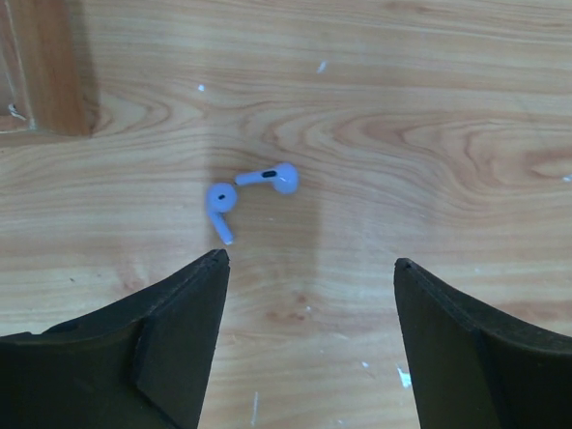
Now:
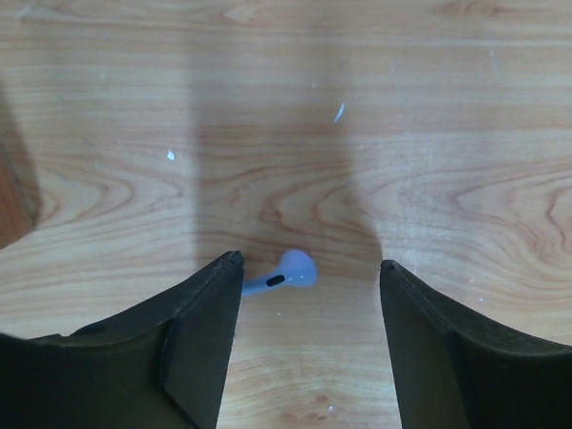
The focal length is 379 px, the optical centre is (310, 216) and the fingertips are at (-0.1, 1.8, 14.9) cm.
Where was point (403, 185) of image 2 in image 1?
[365, 122]
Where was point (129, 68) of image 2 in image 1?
[179, 24]
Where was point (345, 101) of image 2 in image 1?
[326, 60]
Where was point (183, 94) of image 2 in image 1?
[214, 45]
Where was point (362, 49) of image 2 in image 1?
[338, 26]
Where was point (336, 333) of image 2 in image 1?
[315, 238]
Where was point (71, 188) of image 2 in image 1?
[124, 107]
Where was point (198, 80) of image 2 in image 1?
[226, 37]
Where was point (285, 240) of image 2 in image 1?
[279, 157]
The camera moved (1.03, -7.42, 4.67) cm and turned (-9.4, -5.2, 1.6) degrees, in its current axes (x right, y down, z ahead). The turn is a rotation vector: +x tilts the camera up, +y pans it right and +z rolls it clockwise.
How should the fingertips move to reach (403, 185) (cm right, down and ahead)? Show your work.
In image 1: (365, 122)
Lens distortion: small
With the camera's turn undone = (365, 122) rotated by (9.4, 5.2, -1.6) degrees = (401, 48)
Parallax in y = 48 - 185 = -137 px
Pixels from centre = 48 - 216 = -168 px
Depth = (focal length * move down - pixels from centre * move ahead) / parallax = (379 * (-7.42) - (-168) * 4.67) / (-137) = (-2812.18 - (-784.56)) / (-137) = -2027.62 / (-137) = 14.8 cm
Right of the camera = (x - centre x) * depth / focal length = (403 - 310) * 14.8 / 379 = 3.6 cm
Down from the camera = (y - centre y) * depth / focal length = (185 - 216) * 14.8 / 379 = -1.2 cm
Offset = (right, down, depth) - fingertips = (3.6, -1.2, 14.8) - (-0.1, 1.8, 14.9) = (3.7, -3.0, -0.1) cm
Between the fingers? no
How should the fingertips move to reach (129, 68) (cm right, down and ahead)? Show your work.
In image 1: (179, 24)
Lens distortion: small
With the camera's turn undone = (179, 24) rotated by (9.4, 5.2, -1.6) degrees = (199, -51)
Parallax in y = -51 - 68 = -119 px
Pixels from centre = -51 - 216 = -267 px
Depth = (focal length * move down - pixels from centre * move ahead) / parallax = (379 * (-7.42) - (-267) * 4.67) / (-119) = (-2812.18 - (-1246.89)) / (-119) = -1565.29 / (-119) = 13.2 cm
Right of the camera = (x - centre x) * depth / focal length = (129 - 310) * 13.2 / 379 = -6.3 cm
Down from the camera = (y - centre y) * depth / focal length = (68 - 216) * 13.2 / 379 = -5.2 cm
Offset = (right, down, depth) - fingertips = (-6.3, -5.2, 13.2) - (-0.1, 1.8, 14.9) = (-6.2, -7.0, -1.7) cm
Between the fingers? no
